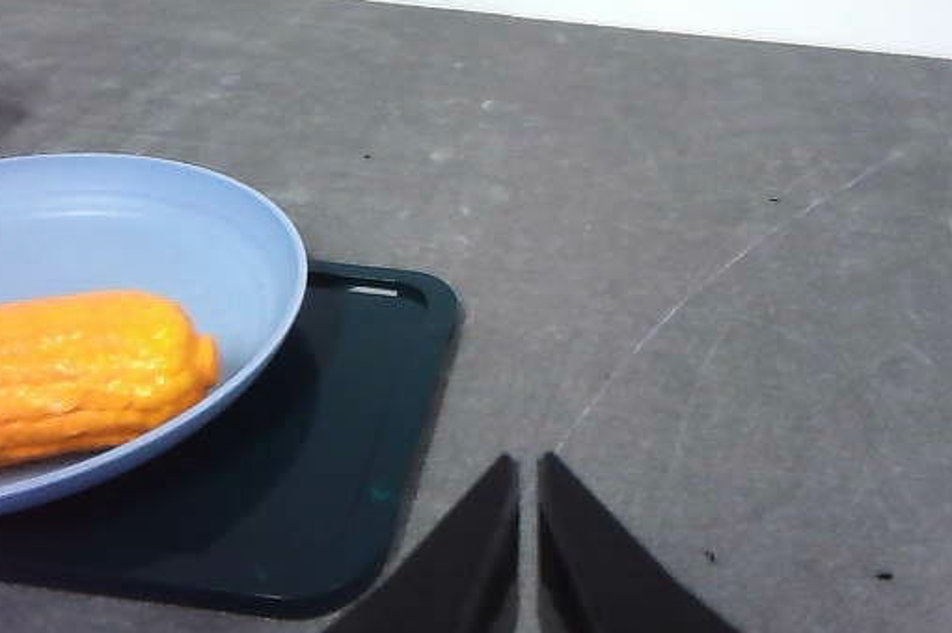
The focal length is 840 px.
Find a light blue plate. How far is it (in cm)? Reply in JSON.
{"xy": [38, 224], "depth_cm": 36.1}
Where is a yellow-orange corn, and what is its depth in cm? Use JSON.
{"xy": [64, 373], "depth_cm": 23.8}
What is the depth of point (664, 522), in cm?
26.4
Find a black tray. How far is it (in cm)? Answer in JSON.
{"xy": [271, 512], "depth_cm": 25.2}
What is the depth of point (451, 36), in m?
0.643
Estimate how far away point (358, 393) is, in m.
0.299
